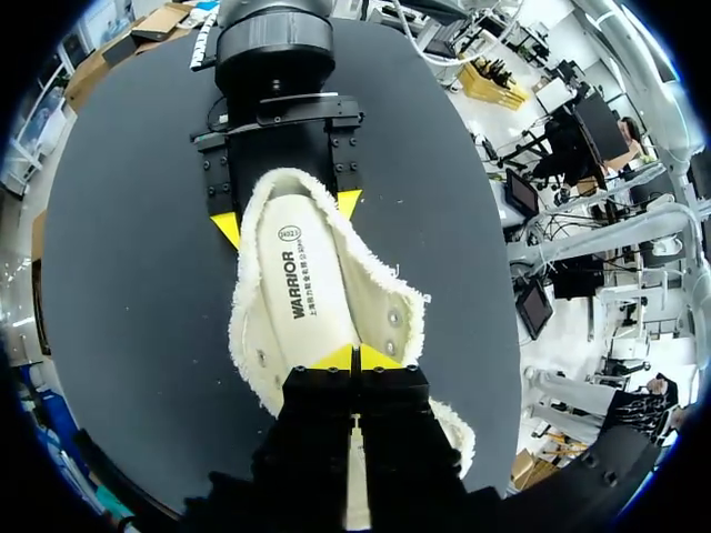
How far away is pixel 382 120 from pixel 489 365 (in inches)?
12.93

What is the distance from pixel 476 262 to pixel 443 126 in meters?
0.19

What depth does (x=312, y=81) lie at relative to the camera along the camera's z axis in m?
0.12

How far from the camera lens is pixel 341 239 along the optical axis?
16.0cm

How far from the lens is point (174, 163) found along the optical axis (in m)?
0.17

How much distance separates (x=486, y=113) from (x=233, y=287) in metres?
2.23

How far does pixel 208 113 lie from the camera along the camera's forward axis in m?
0.19

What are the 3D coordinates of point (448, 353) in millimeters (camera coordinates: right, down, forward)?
(97, 100, 224)

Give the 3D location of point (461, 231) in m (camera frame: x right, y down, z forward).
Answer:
(0.119, -0.033, 0.250)

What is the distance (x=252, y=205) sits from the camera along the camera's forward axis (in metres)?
0.15

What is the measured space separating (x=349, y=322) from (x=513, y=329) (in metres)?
0.24

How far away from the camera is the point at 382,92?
25.4 cm

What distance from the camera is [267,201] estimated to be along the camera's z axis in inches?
6.37

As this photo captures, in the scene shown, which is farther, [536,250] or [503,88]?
[503,88]

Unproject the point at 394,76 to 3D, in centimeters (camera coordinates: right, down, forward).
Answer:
(5.5, -27.5, 26.8)

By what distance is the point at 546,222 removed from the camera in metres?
0.95

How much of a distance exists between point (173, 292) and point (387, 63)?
412mm

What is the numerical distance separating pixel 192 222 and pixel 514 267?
4.019ft

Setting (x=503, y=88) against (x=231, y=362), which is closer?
(x=231, y=362)

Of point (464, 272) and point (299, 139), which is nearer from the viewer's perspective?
point (299, 139)

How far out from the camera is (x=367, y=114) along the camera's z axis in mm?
239

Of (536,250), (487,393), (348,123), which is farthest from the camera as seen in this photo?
(536,250)

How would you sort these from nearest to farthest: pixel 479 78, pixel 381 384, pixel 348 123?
1. pixel 381 384
2. pixel 348 123
3. pixel 479 78
